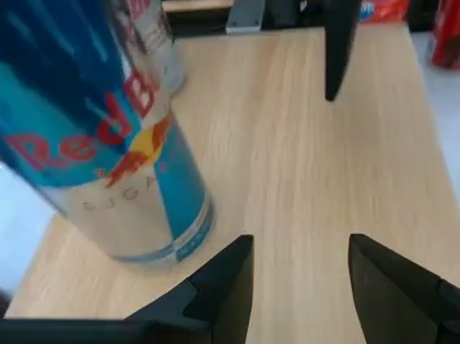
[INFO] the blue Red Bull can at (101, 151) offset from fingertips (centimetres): 5.5 to the left, then 3.2 up, then 0.3 back
